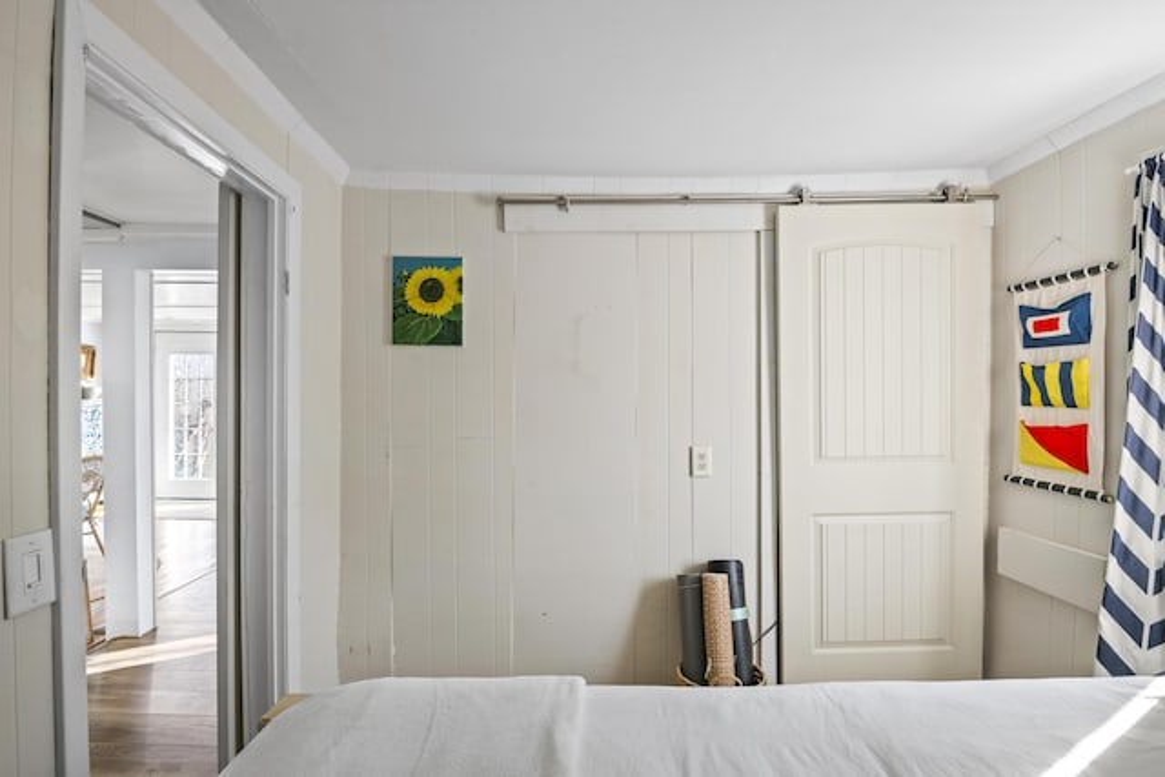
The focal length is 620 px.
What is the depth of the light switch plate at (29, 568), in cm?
104.9
